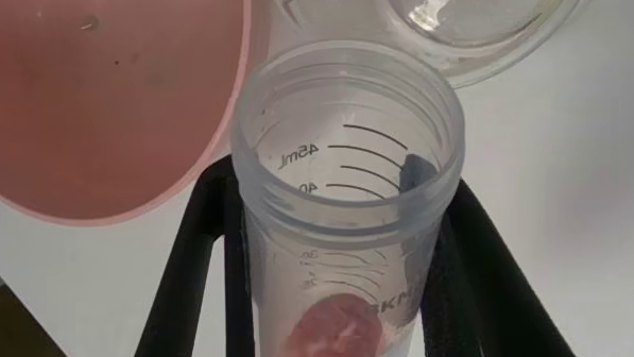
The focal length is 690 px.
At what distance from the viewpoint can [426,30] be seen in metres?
0.268

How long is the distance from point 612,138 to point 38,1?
0.787 feet

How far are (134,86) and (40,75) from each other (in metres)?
0.041

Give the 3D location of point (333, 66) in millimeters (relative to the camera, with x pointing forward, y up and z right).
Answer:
(119, 19, 3)

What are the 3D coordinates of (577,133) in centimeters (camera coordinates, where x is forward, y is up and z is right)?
(26.1, 1.6, 9.6)

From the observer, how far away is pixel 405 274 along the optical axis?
107 mm

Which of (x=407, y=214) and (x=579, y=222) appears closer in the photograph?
(x=407, y=214)

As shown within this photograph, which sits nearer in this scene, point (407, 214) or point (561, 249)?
point (407, 214)

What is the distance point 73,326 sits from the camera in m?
0.362

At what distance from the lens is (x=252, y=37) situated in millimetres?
221

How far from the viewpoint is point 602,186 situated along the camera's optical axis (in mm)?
262

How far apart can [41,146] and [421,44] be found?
16.0 centimetres

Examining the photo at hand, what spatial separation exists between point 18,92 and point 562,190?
226mm

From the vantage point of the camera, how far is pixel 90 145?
0.290 m

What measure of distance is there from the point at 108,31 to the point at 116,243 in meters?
0.107

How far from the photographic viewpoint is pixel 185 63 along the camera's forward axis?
0.974ft

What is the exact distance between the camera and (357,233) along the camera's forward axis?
0.323 ft

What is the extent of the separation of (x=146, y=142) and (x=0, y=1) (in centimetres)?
8.5

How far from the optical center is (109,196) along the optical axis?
10.24 inches

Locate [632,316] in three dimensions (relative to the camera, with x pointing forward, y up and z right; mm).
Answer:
(267, -53, 120)
